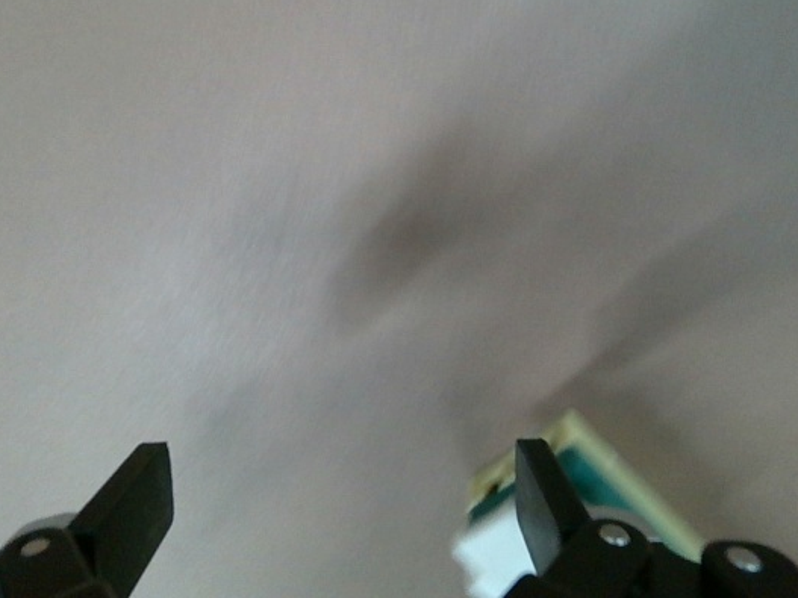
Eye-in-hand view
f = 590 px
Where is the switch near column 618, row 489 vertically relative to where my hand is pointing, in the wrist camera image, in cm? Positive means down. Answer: 1.8
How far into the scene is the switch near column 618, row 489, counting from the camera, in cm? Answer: 17.6
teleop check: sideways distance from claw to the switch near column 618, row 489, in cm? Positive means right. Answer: 8.3
